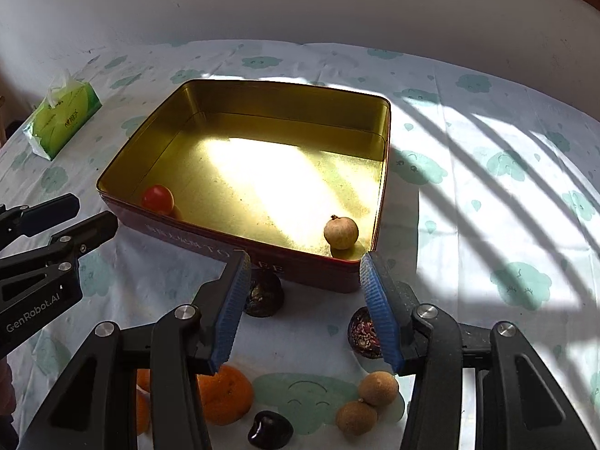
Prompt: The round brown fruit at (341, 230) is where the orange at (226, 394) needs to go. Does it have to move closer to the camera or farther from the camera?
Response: Farther.

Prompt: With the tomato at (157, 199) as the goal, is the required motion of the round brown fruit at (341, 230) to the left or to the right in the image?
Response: Left.

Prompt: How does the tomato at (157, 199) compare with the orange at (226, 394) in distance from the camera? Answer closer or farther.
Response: Farther.

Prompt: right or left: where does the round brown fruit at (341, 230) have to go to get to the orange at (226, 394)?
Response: Left.

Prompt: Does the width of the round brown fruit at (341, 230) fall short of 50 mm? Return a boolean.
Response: True

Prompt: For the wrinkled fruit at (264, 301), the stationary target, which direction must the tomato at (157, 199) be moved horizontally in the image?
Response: Right.

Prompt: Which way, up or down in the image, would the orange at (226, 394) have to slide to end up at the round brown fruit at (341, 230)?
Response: Up.

